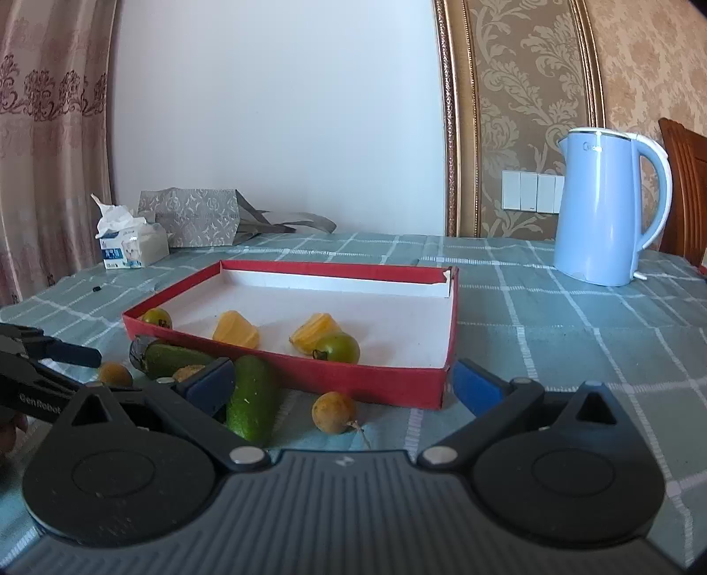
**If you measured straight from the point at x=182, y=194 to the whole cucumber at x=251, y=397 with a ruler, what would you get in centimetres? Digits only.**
61

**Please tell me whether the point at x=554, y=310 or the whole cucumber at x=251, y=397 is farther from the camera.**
point at x=554, y=310

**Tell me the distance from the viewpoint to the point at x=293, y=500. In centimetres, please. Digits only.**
4

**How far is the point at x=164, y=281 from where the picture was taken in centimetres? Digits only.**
48

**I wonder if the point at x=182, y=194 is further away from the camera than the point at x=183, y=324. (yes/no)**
Yes.

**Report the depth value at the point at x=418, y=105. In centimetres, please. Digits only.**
73

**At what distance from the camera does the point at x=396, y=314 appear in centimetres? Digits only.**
33

